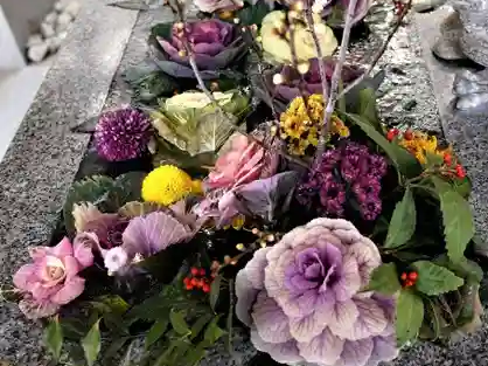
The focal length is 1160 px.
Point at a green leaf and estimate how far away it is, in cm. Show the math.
Pixel: (389, 147)
Edges: (347, 112), (417, 173)
Apparent span = sqrt((417 - 347)^2 + (173 - 112)^2) = 93 px
True span ≈ 8.8 cm
Distance = focal length * true span / apparent span = 1160 * 8.8 / 93 = 109.8 cm
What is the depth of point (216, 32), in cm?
153.6
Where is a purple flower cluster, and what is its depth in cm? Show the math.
Pixel: (347, 180)
Edges: (299, 194), (387, 170)
Apparent span = sqrt((387 - 299)^2 + (194 - 170)^2) = 91 px
True span ≈ 8.4 cm
Distance = focal length * true span / apparent span = 1160 * 8.4 / 91 = 107.1 cm
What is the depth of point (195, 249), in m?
1.118
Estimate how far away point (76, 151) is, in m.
1.412
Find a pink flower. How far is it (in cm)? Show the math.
Pixel: (53, 277)
Edges: (22, 311), (83, 243)
Apparent span = sqrt((83 - 22)^2 + (311 - 243)^2) = 91 px
True span ≈ 8.7 cm
Distance = focal length * true span / apparent span = 1160 * 8.7 / 91 = 110.9 cm
